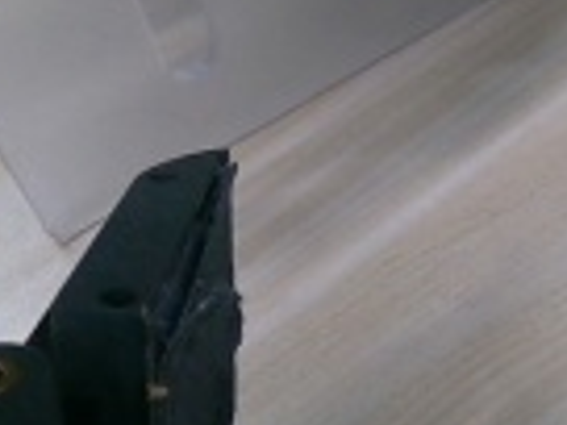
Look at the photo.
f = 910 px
What is the distance between the camera and the spot at pixel [139, 339]? In inches, please. 2.9in.
The spot at pixel [168, 402] is how far from the camera? In inches, please. 3.0in.
Can you see whether the spot at pixel [423, 227] or the spot at pixel [148, 347] is farther from the camera? The spot at pixel [423, 227].
Q: distance between the spot at pixel [368, 318] and the spot at pixel [168, 402]? In inches, please. 3.8in.
What's the distance from my viewpoint to the spot at pixel [202, 135]? In inches, please. 6.9in.
